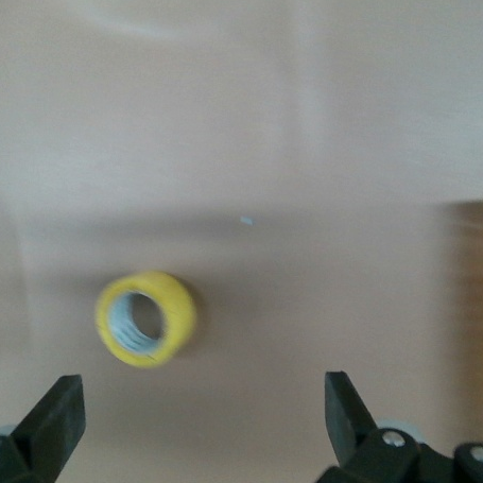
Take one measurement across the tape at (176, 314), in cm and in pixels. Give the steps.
Actual size ≈ 12.1 cm
Edge pixels: (102, 341), (191, 296)
Apparent size = √((191 - 102)² + (341 - 296)²) = 100 px
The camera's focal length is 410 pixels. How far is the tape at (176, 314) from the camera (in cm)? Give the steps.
Depth = focal length × actual size / apparent size = 410 × 12.1 / 100 = 49.6 cm
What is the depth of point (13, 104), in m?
0.556
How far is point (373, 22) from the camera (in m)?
0.425
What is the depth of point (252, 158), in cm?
47.5
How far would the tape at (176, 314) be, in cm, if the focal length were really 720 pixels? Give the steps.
Depth = focal length × actual size / apparent size = 720 × 12.1 / 100 = 87.1 cm
